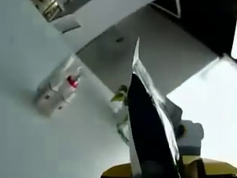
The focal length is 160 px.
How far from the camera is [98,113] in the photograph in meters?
0.921

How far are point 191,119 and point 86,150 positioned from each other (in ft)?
7.401

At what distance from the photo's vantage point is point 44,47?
75.4 cm

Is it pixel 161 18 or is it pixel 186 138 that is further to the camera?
pixel 161 18

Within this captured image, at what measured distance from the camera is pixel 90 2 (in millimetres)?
2577

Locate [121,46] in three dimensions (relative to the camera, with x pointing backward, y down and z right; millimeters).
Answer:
(-3511, -915, 41)

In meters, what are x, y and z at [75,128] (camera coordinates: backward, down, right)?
(-0.576, 0.139, -0.164)

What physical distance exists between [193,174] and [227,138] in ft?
8.362

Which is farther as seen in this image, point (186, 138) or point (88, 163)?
point (88, 163)

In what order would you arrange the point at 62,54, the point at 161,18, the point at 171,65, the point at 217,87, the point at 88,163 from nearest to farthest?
1. the point at 88,163
2. the point at 62,54
3. the point at 217,87
4. the point at 171,65
5. the point at 161,18

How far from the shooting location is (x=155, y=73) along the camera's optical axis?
2.969 metres

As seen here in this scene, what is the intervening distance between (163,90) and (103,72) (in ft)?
4.323

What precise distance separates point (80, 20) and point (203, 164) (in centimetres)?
305.4

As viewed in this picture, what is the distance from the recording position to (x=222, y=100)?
7.471 feet

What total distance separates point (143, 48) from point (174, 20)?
3.523 ft

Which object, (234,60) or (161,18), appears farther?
(161,18)

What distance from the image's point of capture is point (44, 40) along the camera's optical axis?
0.804m

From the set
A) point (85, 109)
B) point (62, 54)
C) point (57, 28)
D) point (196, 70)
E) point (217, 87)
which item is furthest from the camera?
point (196, 70)

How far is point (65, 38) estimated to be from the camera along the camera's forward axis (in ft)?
9.416

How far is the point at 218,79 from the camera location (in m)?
2.464

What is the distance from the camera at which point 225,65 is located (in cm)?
251.5

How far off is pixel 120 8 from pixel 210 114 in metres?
2.517

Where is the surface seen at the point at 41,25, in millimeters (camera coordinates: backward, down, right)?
(-861, -357, -494)
